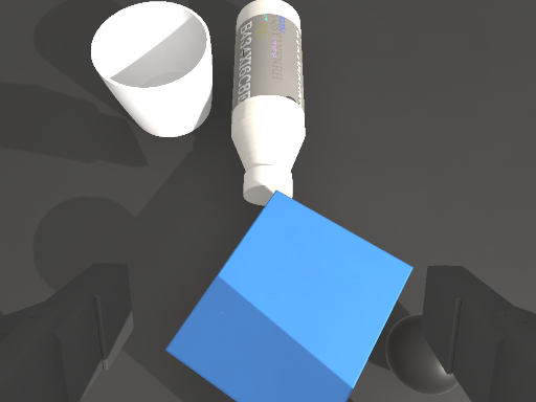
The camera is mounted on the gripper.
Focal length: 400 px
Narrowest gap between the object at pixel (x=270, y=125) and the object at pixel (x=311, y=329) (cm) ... 0.7
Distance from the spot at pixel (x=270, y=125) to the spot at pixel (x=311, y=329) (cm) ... 11.8
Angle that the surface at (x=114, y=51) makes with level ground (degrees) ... 84
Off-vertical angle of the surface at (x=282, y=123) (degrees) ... 59
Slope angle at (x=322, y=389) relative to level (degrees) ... 0
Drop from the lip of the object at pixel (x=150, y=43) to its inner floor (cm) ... 5.7
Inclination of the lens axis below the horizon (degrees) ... 66
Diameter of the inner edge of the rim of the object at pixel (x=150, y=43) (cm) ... 6.9
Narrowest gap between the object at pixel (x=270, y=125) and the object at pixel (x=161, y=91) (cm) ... 1.5
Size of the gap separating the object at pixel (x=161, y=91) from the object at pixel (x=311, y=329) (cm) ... 8.6
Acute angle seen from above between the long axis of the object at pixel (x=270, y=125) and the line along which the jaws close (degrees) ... 89
